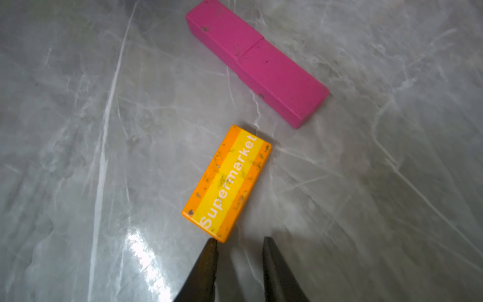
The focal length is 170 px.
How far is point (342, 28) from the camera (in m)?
0.141
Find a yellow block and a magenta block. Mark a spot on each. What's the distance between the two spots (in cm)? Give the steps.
Yellow block: pixel (215, 203), depth ≈ 9.2 cm
Magenta block: pixel (290, 90), depth ≈ 11.0 cm
Difference across the image ≈ 7.8 cm
Depth difference = 11.0 - 9.2 = 1.8 cm
Distance = sqrt(difference across the image^2 + depth difference^2) = sqrt(7.8^2 + 1.8^2) = 8.0 cm
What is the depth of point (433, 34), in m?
0.135
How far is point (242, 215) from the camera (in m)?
0.104
